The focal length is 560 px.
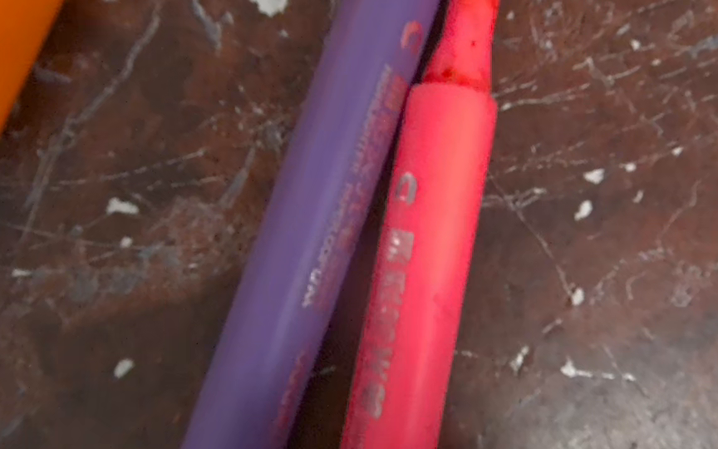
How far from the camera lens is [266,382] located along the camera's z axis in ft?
0.286

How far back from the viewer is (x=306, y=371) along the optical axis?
0.091 metres

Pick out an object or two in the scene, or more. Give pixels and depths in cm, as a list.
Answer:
- pink-red pen [409,288]: 8.3 cm
- purple pen [331,209]: 8.7 cm

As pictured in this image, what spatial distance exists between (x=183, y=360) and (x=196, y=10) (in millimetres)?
57

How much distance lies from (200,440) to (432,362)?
0.038 metres

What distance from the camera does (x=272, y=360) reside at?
8.7cm

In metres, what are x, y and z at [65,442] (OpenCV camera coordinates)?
(-0.050, 0.035, 0.100)

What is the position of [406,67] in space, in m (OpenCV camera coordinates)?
(0.008, -0.023, 0.089)

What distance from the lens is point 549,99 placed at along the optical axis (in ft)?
0.321

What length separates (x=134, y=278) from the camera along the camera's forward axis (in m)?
0.100

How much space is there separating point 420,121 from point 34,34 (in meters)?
0.062

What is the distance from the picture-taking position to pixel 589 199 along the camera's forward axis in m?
0.098

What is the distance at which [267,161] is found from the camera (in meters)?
0.099

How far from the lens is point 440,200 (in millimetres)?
83

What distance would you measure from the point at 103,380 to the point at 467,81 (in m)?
0.077
